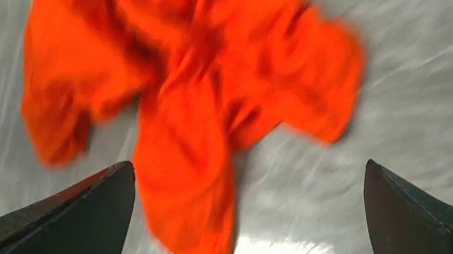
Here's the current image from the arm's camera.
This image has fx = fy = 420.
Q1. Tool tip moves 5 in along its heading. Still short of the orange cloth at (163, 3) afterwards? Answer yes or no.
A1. yes

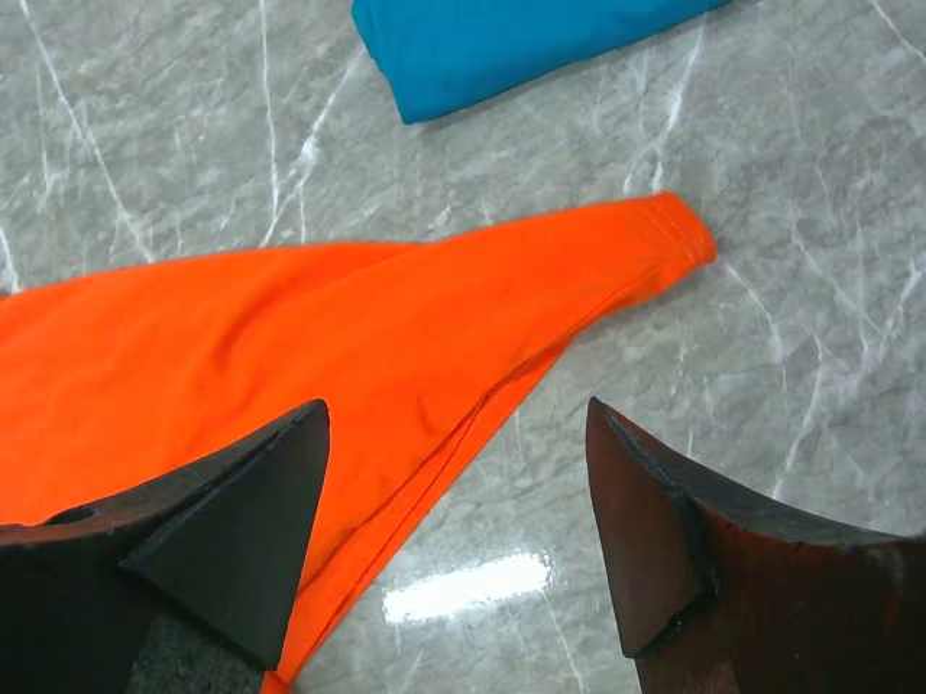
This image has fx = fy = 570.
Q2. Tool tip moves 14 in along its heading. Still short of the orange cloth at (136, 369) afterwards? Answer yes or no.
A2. no

